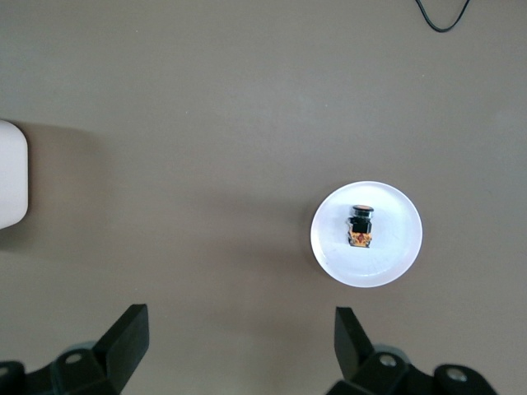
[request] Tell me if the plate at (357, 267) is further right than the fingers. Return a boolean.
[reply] True
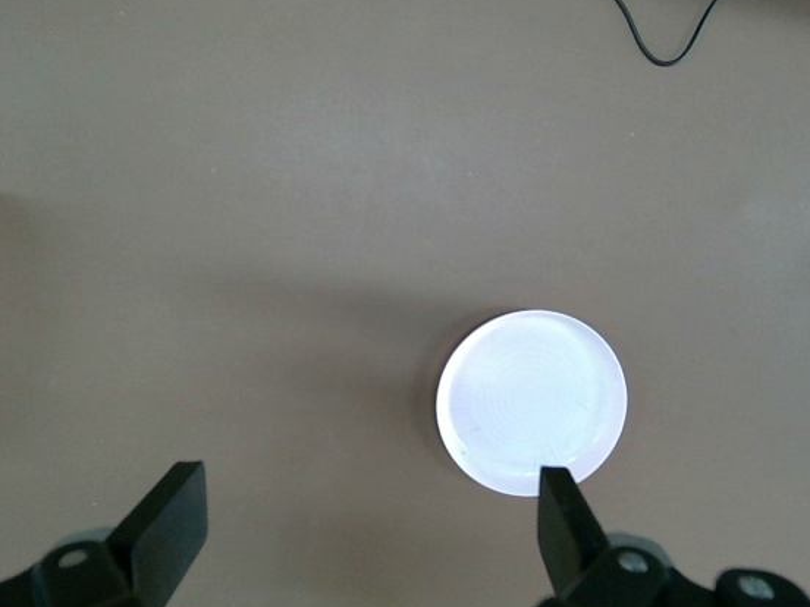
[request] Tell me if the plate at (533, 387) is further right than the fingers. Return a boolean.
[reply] True
